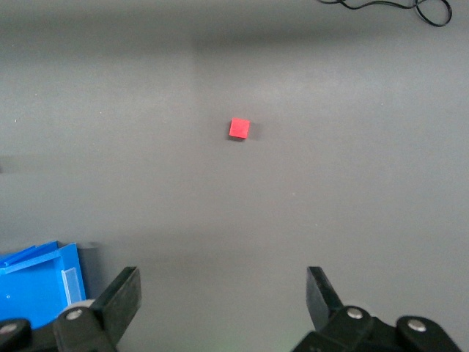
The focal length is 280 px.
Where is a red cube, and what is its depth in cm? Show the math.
Position in the image: (239, 129)
Edge pixels: (237, 138), (241, 119)
Size in the image = √((241 - 237)² + (138 - 119)²) = 19 px
Real size ≈ 4.0 cm
Distance from the camera = focal length × real size / size in the image = 280 × 4.0 / 19 = 58.9 cm
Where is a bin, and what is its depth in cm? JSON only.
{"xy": [37, 282], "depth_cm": 67.1}
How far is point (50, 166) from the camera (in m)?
0.637
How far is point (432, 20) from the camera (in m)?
0.560
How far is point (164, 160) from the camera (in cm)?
62.2
